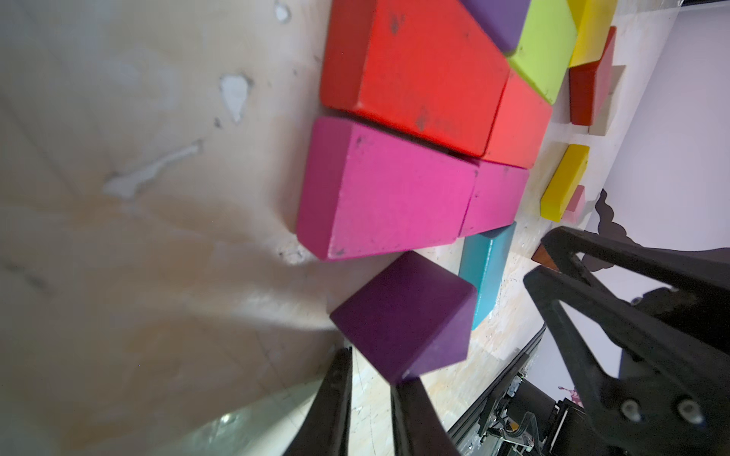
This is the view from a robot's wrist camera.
<question>whether the surface at 388,165 is farther from the viewer than the surface at 483,178
Reply YES or NO.</question>
<answer>NO</answer>
<question>I want to know how far the surface at 419,33 is from the camera. (Unit: mm) Leave out the unit.</question>
<answer>55</answer>
<question>The surface at 284,262 farther than the surface at 200,18 by (mm)? Leave out the unit.</question>
<answer>25</answer>
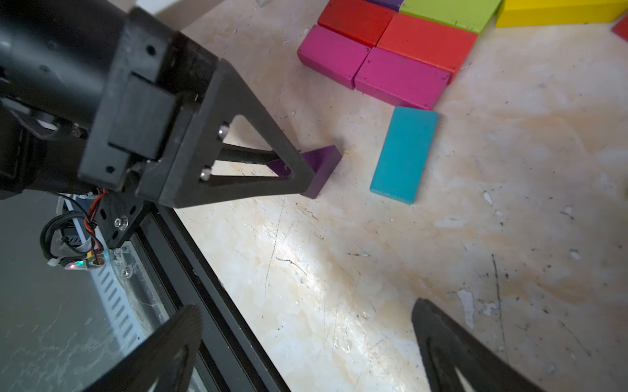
<question>whether the surface at 534,249 is farther from the viewer than the surface at 270,279
Reply YES or NO.</question>
<answer>NO</answer>
<question>I want to know how far the surface at 516,39 is from the camera. (Unit: mm) Leave out the unit.</question>
<answer>154</answer>
<question>The surface at 319,82 farther than the surface at 410,113 by (mm)? Leave out the unit.</question>
<answer>46</answer>
